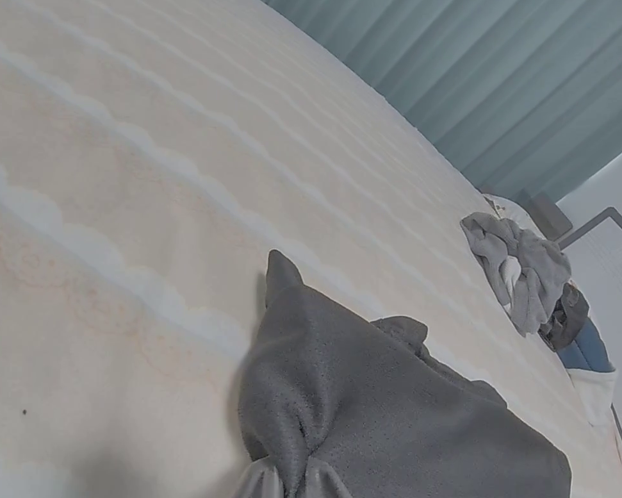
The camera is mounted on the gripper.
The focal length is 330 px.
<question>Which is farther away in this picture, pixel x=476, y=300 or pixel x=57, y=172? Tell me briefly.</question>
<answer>Pixel x=476, y=300 is deeper.</answer>
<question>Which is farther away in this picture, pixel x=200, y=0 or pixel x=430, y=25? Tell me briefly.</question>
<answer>Pixel x=430, y=25 is deeper.</answer>
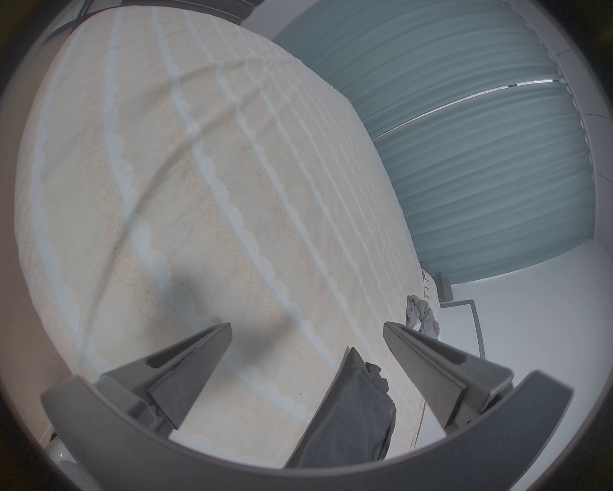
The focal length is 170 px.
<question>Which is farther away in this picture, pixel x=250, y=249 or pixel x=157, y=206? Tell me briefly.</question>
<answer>Pixel x=250, y=249 is deeper.</answer>
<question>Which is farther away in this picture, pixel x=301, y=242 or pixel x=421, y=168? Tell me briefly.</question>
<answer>Pixel x=421, y=168 is deeper.</answer>
